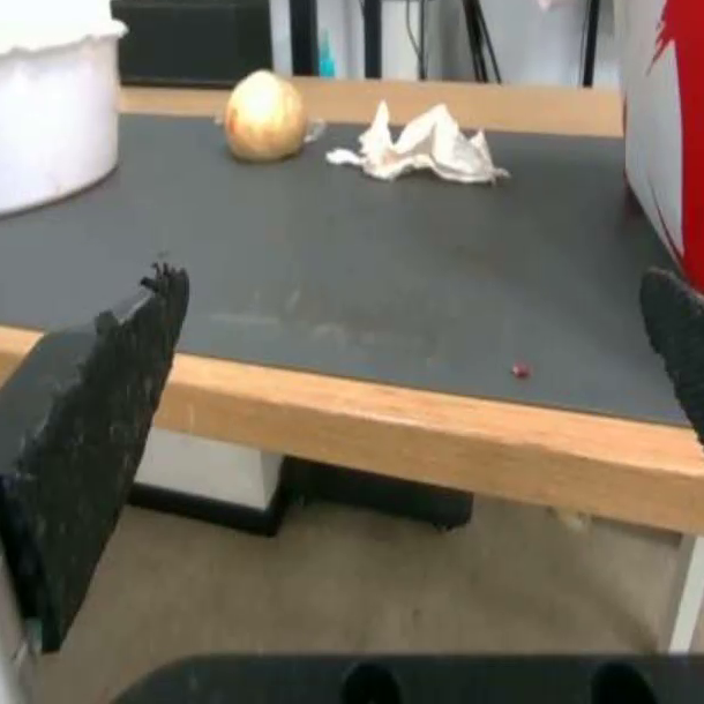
Operator: Looking at this photo, what's the depth of the beige ball near 267,113? I need it in cm. Format: JSON
Robot: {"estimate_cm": 50.2}
Operator: Looking at this photo, what's the depth of the white tissue near 432,142? I need it in cm. Format: JSON
Robot: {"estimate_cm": 48.2}
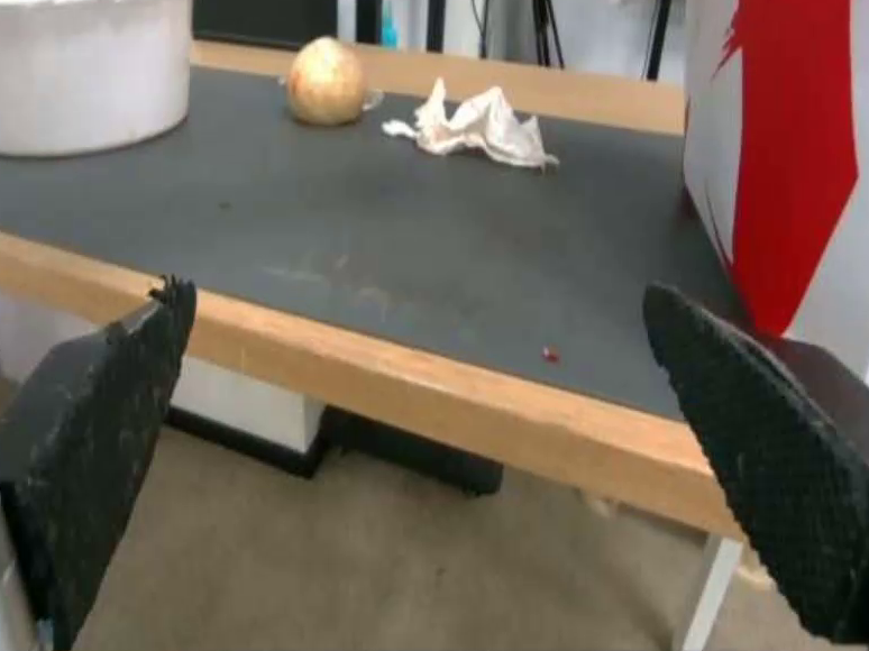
Operator: Looking at this photo, what's the depth of the white tissue near 485,124? I need it in cm. Format: JSON
Robot: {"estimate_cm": 48.1}
Operator: Looking at this photo, what's the depth of the beige ball near 323,84? I need it in cm. Format: JSON
Robot: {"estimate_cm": 51.0}
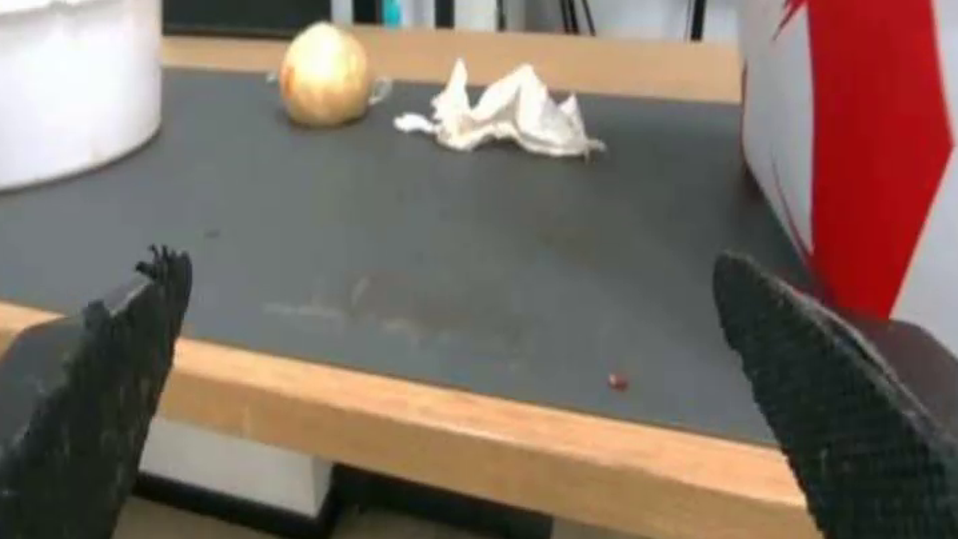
Operator: Looking at this photo, what's the depth of the beige ball near 326,79? I need it in cm. Format: JSON
Robot: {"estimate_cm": 51.3}
Operator: Looking at this photo, what's the depth of the white tissue near 517,112? I need it in cm. Format: JSON
Robot: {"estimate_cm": 48.6}
